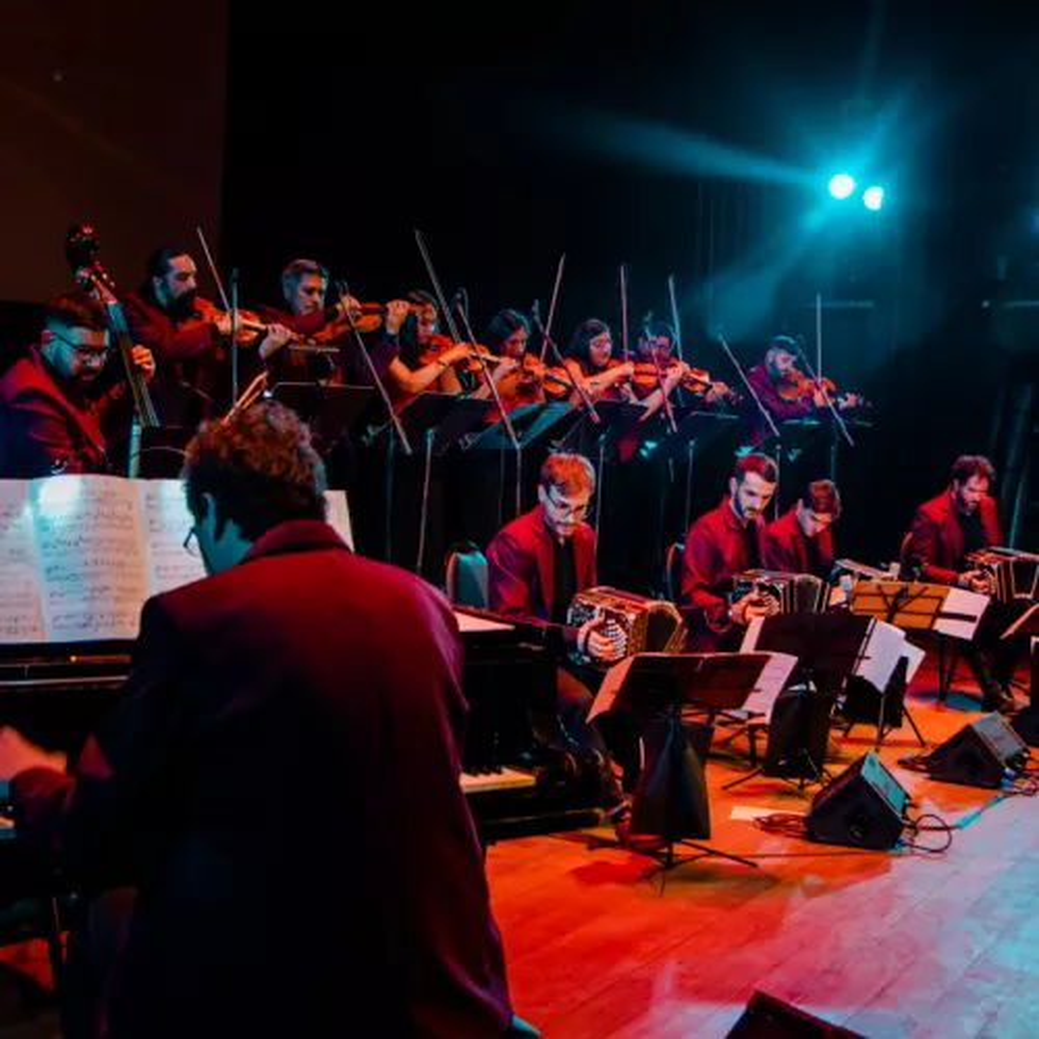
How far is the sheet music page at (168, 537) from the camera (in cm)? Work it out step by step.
Edge pixels: (167, 480), (176, 587)
True span ~ 20.8 cm
Span in pixels = sqrt((176 - 167)**2 + (587 - 480)**2) = 107 px
Focal length ~ 1350 px
Depth = focal length * true span / span in pixels = 1350 * 20.8 / 107 = 262.4 cm
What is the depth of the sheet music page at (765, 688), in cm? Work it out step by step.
Edge pixels: (784, 653), (754, 716)
True span ~ 24.6 cm
Span in pixels = sqrt((784 - 754)**2 + (716 - 653)**2) = 70 px
Depth = focal length * true span / span in pixels = 1350 * 24.6 / 70 = 474.4 cm
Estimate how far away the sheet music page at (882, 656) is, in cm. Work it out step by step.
Edge pixels: (892, 626), (868, 682)
True span ~ 23.5 cm
Span in pixels = sqrt((892 - 868)**2 + (682 - 626)**2) = 61 px
Depth = focal length * true span / span in pixels = 1350 * 23.5 / 61 = 520.1 cm
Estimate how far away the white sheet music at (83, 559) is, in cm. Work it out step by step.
Edge pixels: (83, 475), (99, 640)
True span ~ 30.4 cm
Span in pixels = sqrt((99 - 83)**2 + (640 - 475)**2) = 166 px
Depth = focal length * true span / span in pixels = 1350 * 30.4 / 166 = 247.2 cm
